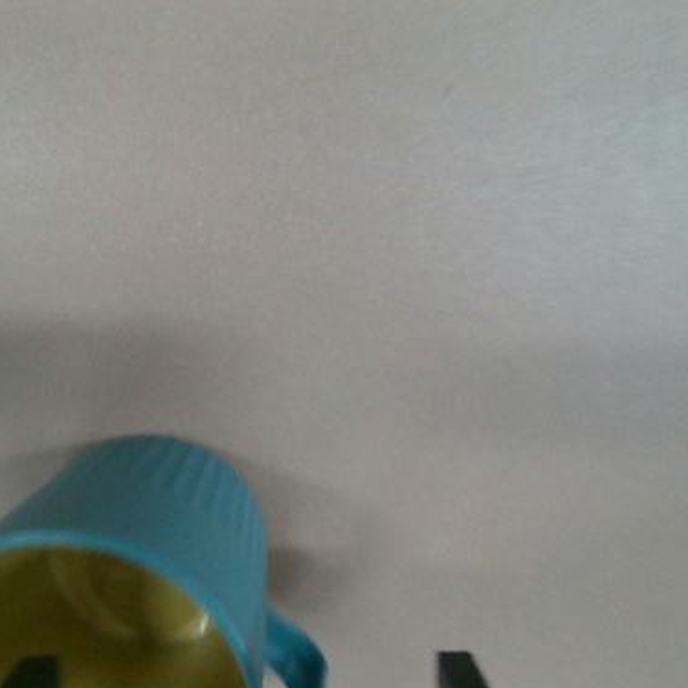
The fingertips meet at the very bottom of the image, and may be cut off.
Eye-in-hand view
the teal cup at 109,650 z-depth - 8.7 in
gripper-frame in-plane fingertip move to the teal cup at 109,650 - left: 1.8 in / down: 0.8 in
